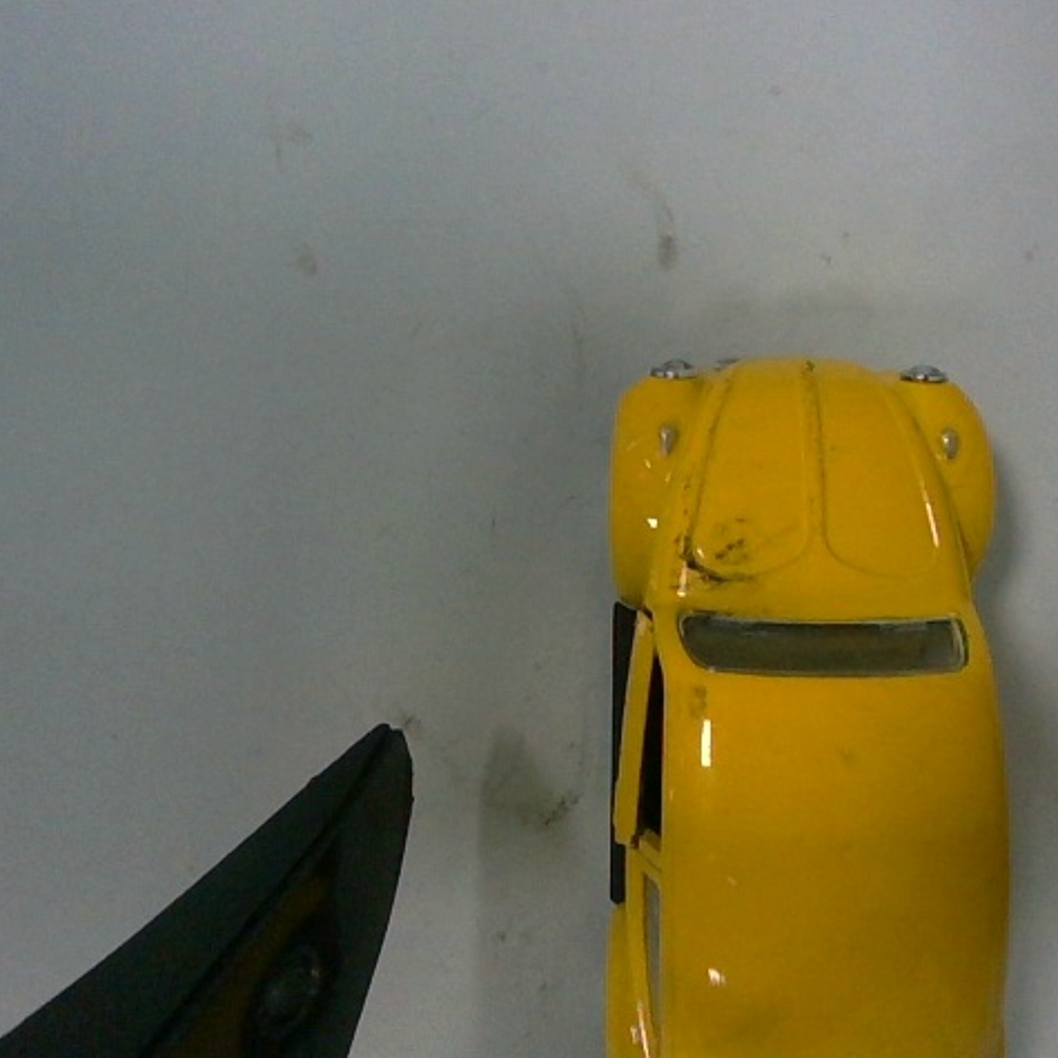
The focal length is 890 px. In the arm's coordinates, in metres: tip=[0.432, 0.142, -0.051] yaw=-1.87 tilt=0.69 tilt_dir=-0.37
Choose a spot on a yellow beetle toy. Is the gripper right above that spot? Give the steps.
Yellow beetle toy: pixel (818, 749)
Going straight down, the gripper lands at: (727, 732)
Offset right in the picture: about 0.007 m
Offset up in the picture: about -0.001 m
Picture right, in the arm's axes = (cos(yaw), sin(yaw)) = (cos(-1.87), sin(-1.87)) = (-0.295, -0.956)
Picture up, in the arm's axes = (-sin(yaw), cos(yaw)) = (0.956, -0.295)
Move = offset right * picture right + offset up * picture up = 0.007 * (-0.295, -0.956) + (-0.001) * (0.956, -0.295) = (-0.003, -0.006) m
Goal = tip + move = (0.432, 0.142) + (-0.003, -0.006) = (0.429, 0.136) m
Distance to move = sqrt((-0.003)^2 + (-0.006)^2) = 0.007 m
Lined up (within 0.02 m)? 0.007 < 0.02, so yes
